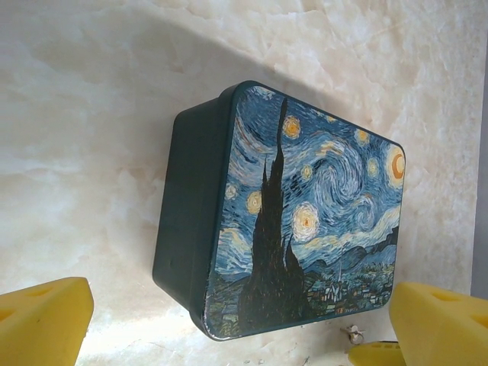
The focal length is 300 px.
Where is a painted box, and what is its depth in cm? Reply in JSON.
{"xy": [278, 232], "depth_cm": 16.2}
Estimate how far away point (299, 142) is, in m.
0.168
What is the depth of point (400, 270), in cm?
39.7
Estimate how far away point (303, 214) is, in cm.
17.2
